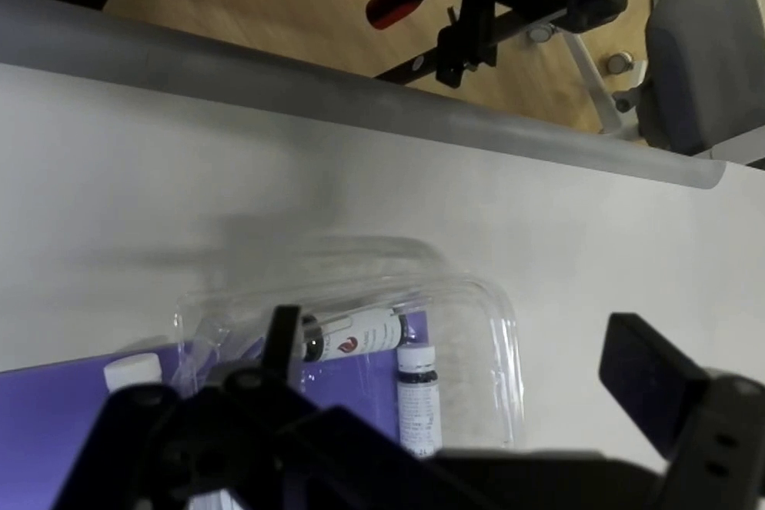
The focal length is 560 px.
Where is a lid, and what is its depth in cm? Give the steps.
Location: (136, 369)
Edges: (105, 376), (160, 366)
Span in pixels = √((160 − 105)² + (376 − 366)²) = 56 px
True span ≈ 2.2 cm
Depth = focal length × true span ÷ span in pixels = 560 × 2.2 ÷ 56 = 22.0 cm
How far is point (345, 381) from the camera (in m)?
0.314
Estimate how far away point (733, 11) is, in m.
1.365
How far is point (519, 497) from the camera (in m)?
0.087
